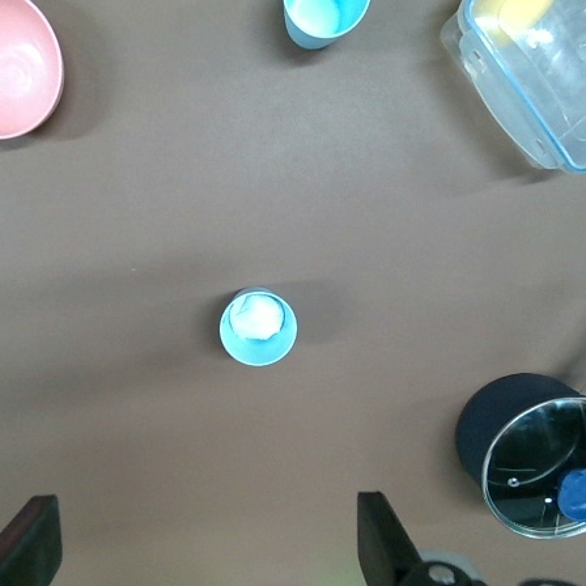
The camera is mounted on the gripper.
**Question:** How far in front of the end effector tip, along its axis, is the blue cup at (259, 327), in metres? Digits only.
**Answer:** 0.401

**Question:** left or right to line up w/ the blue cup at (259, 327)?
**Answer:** right

